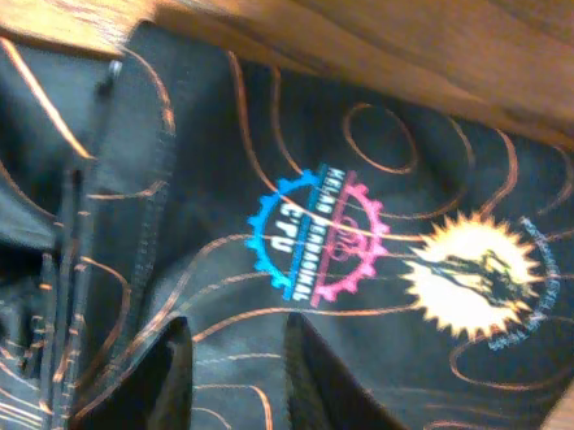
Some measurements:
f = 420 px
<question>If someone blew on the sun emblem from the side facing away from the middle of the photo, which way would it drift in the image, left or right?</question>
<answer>left</answer>
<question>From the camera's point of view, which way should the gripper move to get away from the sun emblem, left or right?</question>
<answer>left</answer>
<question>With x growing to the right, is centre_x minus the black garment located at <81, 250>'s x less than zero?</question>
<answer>no</answer>
